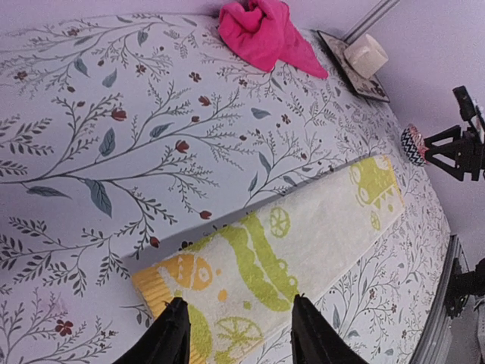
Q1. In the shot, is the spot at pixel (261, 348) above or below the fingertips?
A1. below

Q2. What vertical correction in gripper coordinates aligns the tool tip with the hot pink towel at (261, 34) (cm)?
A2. 13.1 up

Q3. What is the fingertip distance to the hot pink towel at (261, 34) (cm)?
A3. 35.6

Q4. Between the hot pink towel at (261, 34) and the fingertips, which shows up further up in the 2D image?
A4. the hot pink towel at (261, 34)

